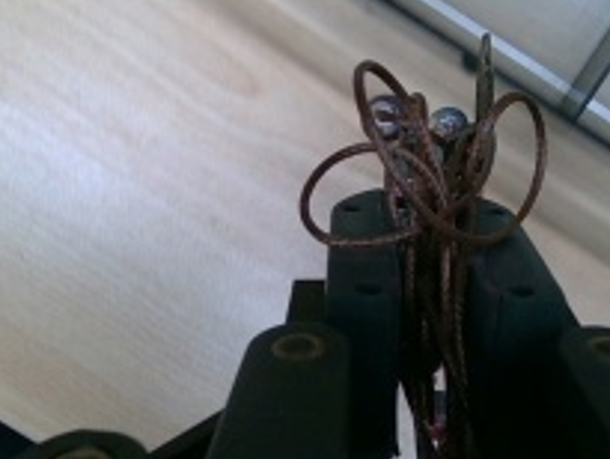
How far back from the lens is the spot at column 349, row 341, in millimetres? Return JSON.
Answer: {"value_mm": 79}
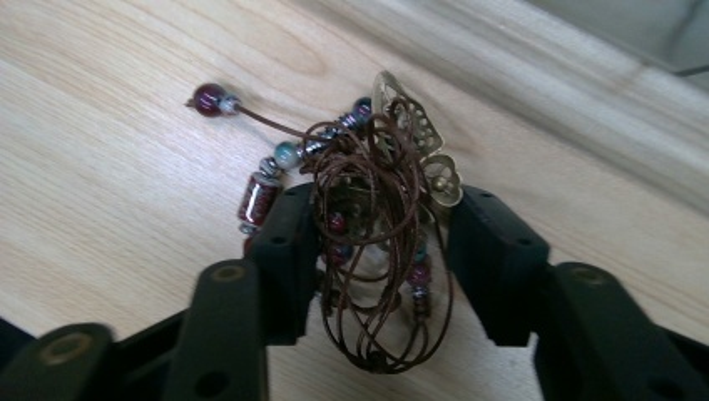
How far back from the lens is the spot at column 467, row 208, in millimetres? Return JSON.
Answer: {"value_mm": 82}
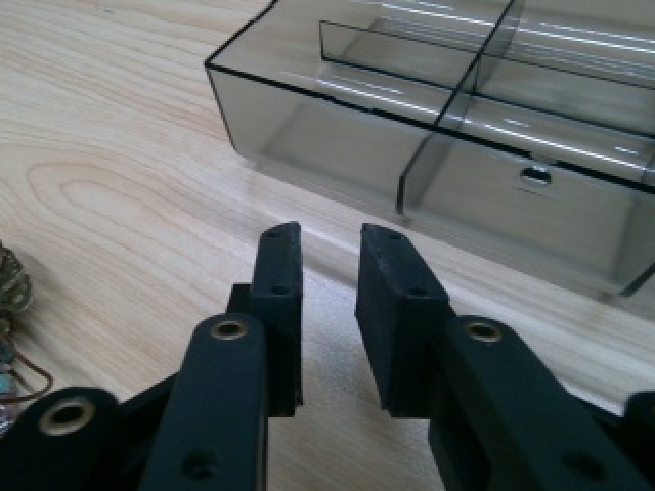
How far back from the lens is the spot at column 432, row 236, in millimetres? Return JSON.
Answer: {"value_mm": 141}
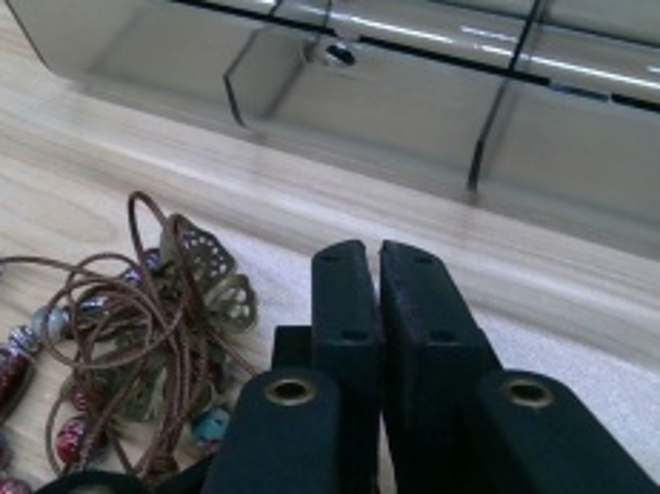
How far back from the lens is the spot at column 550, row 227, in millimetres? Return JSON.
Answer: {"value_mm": 147}
